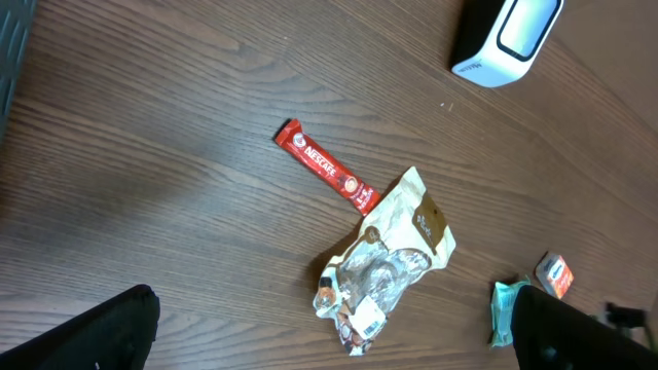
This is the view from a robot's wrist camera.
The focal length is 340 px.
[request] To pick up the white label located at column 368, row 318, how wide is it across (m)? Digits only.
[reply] 0.039
